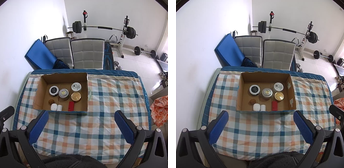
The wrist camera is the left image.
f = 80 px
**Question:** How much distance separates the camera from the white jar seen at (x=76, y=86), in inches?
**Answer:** approximately 20.8 in

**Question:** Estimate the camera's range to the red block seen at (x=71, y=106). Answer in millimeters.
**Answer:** approximately 491 mm

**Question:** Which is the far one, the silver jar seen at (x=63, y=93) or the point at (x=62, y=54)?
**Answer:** the point at (x=62, y=54)

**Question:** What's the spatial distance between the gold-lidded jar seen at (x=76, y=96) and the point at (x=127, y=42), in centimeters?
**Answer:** approximately 225.3 cm

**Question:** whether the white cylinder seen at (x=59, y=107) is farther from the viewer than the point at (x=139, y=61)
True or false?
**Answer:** false

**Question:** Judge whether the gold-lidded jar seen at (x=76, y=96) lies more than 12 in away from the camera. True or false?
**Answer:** true

